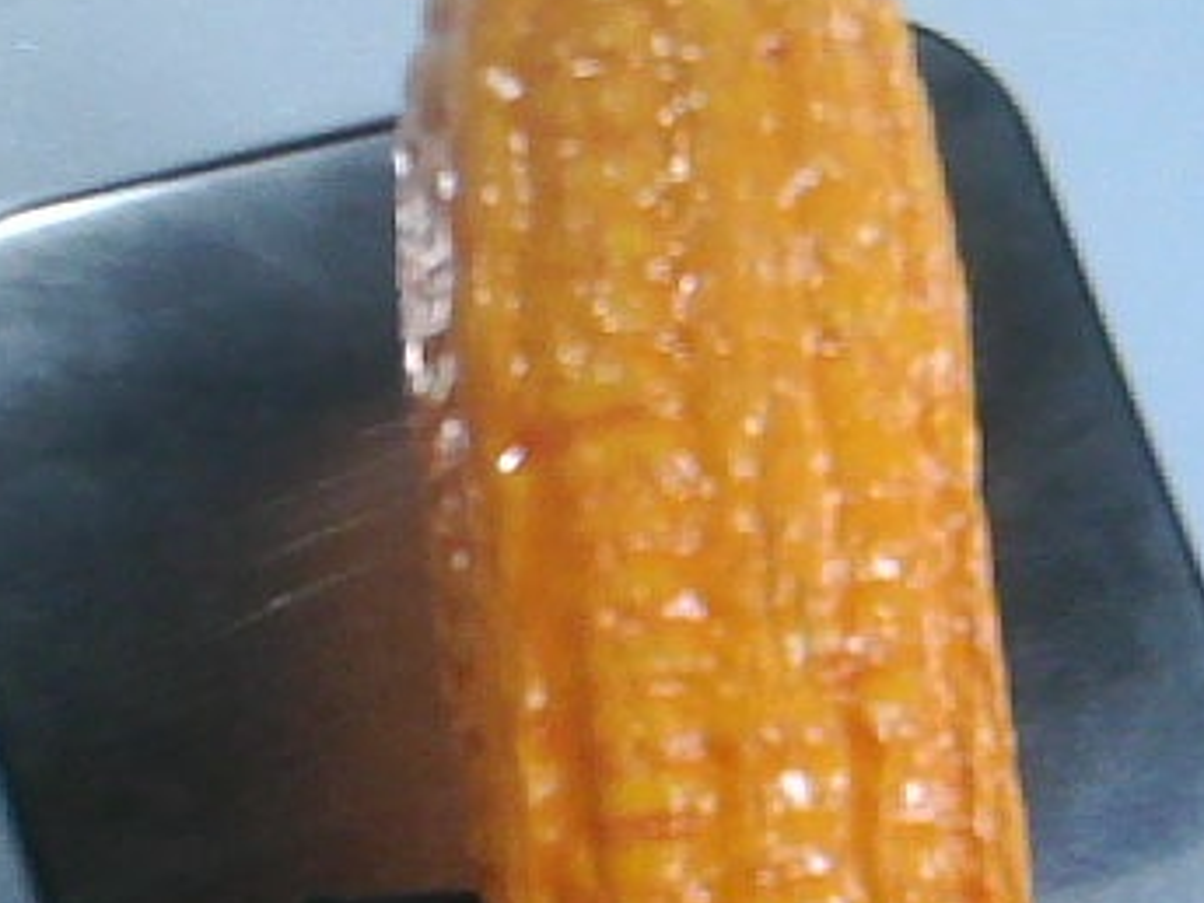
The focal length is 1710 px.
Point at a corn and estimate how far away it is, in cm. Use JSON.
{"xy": [684, 316], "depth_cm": 9.9}
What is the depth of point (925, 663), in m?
0.102
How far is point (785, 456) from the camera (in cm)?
9.9
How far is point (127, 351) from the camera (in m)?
0.178
